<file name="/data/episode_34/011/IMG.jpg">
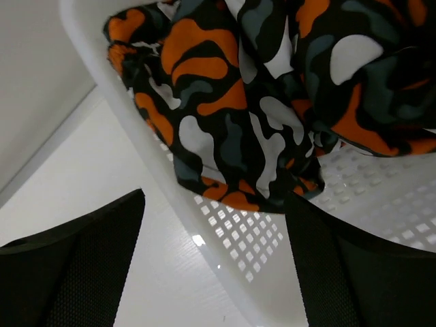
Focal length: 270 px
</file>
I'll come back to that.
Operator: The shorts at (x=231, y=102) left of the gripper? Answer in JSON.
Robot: {"estimate": false}
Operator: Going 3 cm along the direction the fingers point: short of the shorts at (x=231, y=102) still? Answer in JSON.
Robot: {"estimate": true}
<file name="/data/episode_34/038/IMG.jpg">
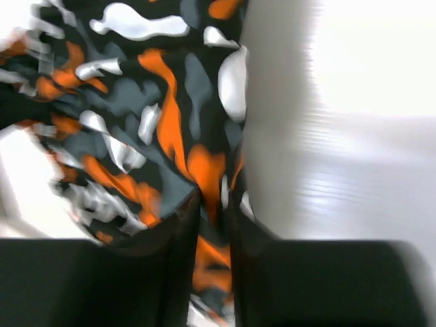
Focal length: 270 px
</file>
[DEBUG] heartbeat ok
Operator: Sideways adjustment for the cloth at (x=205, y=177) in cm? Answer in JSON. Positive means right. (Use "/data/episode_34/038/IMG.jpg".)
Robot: {"right_cm": -0.3}
